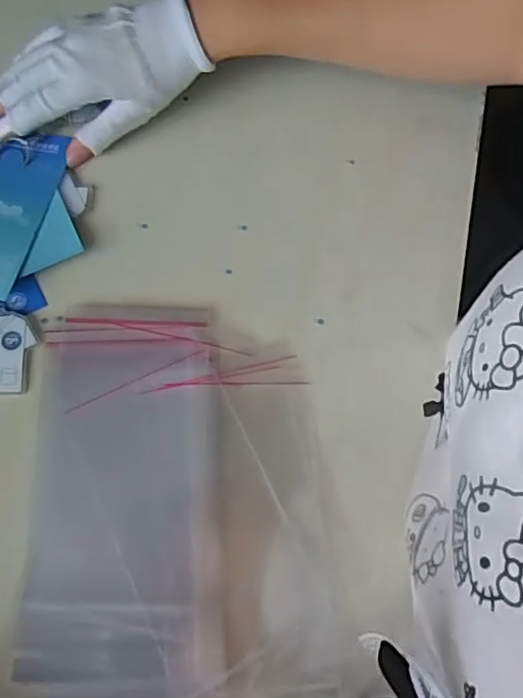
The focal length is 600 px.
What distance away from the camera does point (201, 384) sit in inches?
14.23

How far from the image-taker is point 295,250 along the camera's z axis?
1.326 ft

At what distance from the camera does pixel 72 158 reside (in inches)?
16.06

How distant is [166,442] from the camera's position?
13.94 inches

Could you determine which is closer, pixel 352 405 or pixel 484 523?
pixel 484 523

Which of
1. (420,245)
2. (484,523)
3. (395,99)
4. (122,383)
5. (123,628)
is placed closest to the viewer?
(484,523)

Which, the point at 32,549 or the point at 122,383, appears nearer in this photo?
the point at 32,549

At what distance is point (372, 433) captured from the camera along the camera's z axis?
36.5cm

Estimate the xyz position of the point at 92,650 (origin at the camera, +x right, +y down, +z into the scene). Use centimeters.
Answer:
(-8.7, 15.3, 31.0)

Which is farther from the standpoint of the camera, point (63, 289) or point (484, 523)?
point (63, 289)

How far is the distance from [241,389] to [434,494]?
12.2 centimetres

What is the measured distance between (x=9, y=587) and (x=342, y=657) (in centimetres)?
17.8

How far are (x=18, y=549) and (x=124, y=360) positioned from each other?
0.119 m

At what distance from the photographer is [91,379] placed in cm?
35.9

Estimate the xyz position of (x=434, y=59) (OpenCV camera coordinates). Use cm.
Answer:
(11.0, -18.5, 37.7)

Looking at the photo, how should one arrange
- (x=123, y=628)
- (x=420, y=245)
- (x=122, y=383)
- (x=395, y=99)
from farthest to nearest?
(x=395, y=99), (x=420, y=245), (x=122, y=383), (x=123, y=628)

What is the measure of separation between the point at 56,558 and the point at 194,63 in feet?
1.028

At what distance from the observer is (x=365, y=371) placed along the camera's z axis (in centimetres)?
38.0

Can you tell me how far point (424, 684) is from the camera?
22.6cm

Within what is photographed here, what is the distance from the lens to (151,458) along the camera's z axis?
13.81 inches

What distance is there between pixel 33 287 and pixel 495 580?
12.07 inches

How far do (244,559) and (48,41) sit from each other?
36.3cm

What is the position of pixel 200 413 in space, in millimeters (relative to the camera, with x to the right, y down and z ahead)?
(-37, 38, 360)
